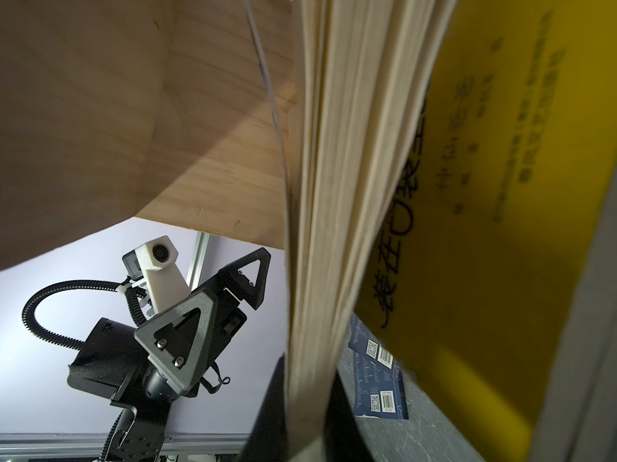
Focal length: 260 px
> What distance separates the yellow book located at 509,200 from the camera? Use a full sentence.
The camera sees the yellow book located at 509,200 at a depth of 6.8 centimetres.
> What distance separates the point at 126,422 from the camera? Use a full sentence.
The camera sees the point at 126,422 at a depth of 29.1 centimetres.
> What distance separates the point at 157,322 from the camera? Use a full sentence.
The camera sees the point at 157,322 at a depth of 21.6 centimetres.
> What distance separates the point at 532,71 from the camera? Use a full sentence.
The camera sees the point at 532,71 at a depth of 6.4 centimetres.
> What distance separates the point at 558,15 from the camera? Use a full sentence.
The camera sees the point at 558,15 at a depth of 6.1 centimetres.
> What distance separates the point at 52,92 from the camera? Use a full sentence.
The camera sees the point at 52,92 at a depth of 10.2 centimetres.
